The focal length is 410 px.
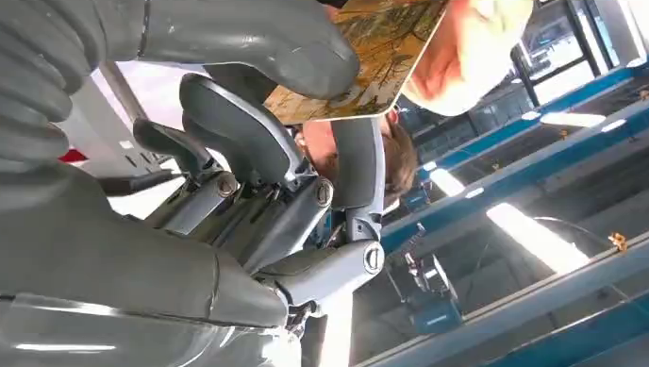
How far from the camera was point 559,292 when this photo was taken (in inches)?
91.88

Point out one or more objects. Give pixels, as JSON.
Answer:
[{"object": "card", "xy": [377, 40]}]

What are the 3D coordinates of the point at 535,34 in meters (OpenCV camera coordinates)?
(2.595, -1.834, 4.793)

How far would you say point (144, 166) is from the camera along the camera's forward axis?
4.592 feet

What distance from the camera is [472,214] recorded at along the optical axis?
4256mm

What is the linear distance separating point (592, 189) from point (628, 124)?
2.677ft

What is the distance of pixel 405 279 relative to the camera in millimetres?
2360

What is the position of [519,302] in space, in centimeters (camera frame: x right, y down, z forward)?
(115.4, 70.4, 236.3)

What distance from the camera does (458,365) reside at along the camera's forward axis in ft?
8.406

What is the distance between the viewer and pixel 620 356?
2.046 m

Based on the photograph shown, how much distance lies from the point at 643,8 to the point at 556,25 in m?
0.941

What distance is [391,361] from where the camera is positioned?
2462mm

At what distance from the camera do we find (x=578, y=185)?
389.9cm

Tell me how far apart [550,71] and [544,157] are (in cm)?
148.6

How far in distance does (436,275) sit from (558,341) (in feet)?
2.257

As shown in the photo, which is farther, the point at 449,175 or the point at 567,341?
the point at 449,175
